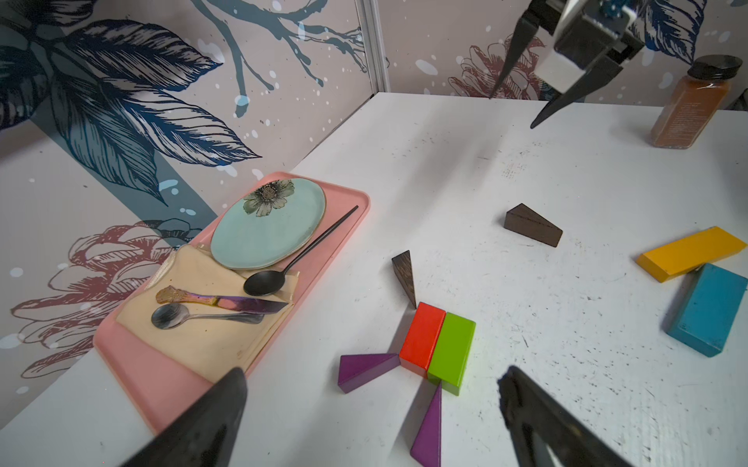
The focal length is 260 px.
Question: how far is the red block at x=417, y=352 in front of gripper along the direction its pointing
A rough figure will do.
Answer: 113 millimetres

Question: What lateral correction lines the TCP up with the red block at x=417, y=352? A rough figure will do.
Answer: Right 43 millimetres

